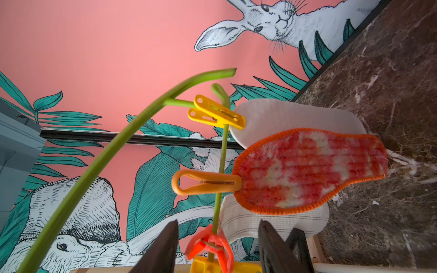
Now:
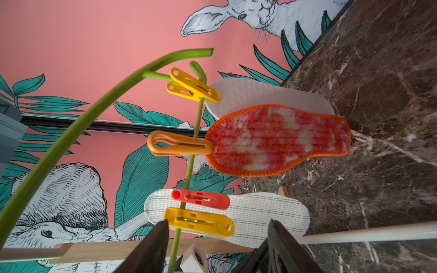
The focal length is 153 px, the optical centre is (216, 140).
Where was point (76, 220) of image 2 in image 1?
[90, 233]
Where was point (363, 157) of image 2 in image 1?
[405, 182]
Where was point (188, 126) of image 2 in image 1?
[199, 136]
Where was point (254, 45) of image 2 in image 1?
[269, 56]
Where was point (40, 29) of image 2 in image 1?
[60, 50]
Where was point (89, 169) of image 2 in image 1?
[102, 181]
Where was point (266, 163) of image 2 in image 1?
[301, 197]
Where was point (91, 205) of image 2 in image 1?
[104, 218]
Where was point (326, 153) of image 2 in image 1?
[363, 179]
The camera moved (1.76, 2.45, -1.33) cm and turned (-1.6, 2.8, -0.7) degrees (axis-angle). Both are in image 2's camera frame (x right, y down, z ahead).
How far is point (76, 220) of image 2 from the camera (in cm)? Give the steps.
Same point in image 1: (90, 233)
Lens distortion: small, but non-square pixels can throw off triangulation
Depth ~ 56.7 cm
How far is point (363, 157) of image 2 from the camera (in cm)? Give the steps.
Same point in image 1: (405, 182)
Lens distortion: small
With the camera's turn undone = (405, 182) rotated by (1.6, -2.8, 0.7) degrees = (385, 177)
Disparity in x = 385 - 363 = 22 px
Pixels from centre = 385 - 216 = 169 px
Depth = (focal length * move right - pixels from centre * move ahead) / disparity = (153 * 1.76 - 169 * (-1.33)) / 22 = (269.28 - (-224.77)) / 22 = 494.05 / 22 = 22.5 cm
